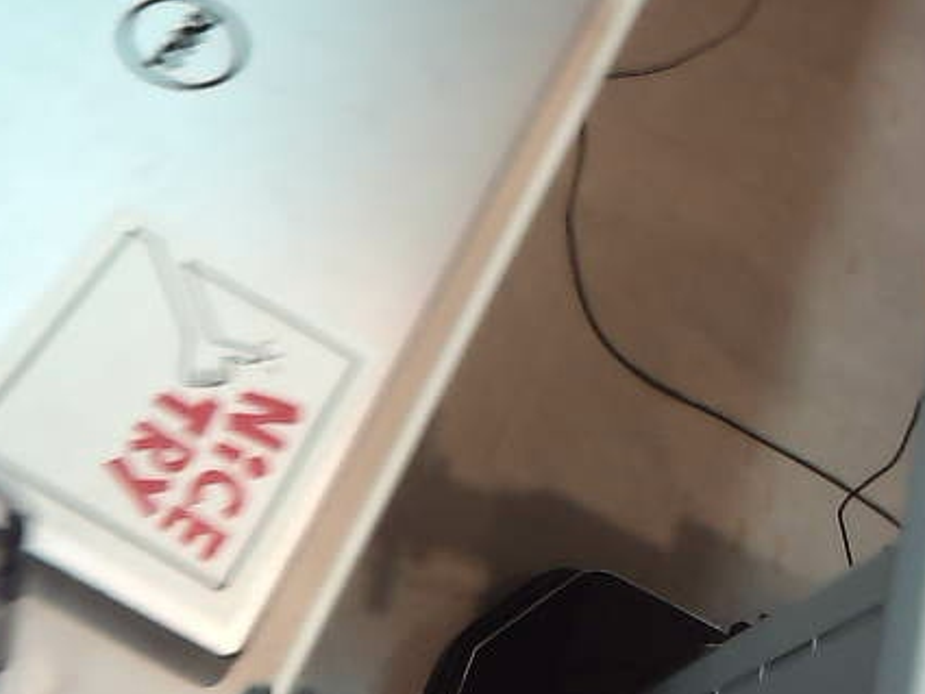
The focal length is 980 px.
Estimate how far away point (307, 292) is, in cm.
29.2
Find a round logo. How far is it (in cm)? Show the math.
Pixel: (179, 42)
Endpoints: (116, 41), (247, 41)
Size in the image = 247 - 116 = 131 px
Actual size ~ 4.2 cm
Distance = focal length * actual size / size in the image = 980 * 4.2 / 131 = 31.4 cm
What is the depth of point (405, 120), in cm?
33.2
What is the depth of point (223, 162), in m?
0.31
